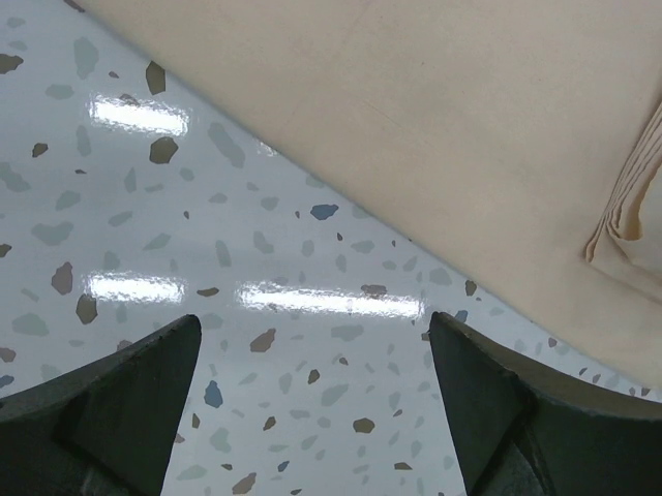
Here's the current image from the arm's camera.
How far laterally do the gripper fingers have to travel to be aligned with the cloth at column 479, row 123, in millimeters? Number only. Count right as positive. 112
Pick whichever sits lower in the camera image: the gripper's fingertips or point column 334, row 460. point column 334, row 460
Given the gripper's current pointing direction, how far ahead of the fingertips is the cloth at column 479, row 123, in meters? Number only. 0.182
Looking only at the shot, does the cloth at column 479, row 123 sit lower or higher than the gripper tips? higher
